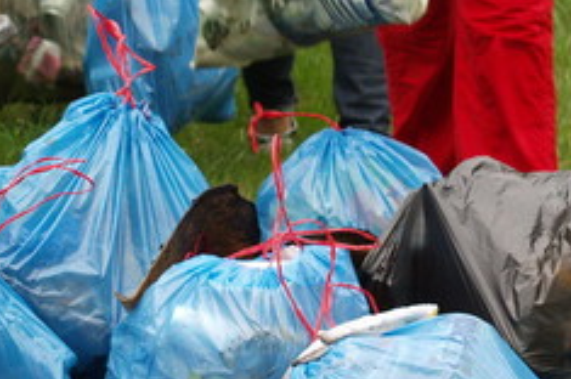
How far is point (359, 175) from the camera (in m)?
3.471
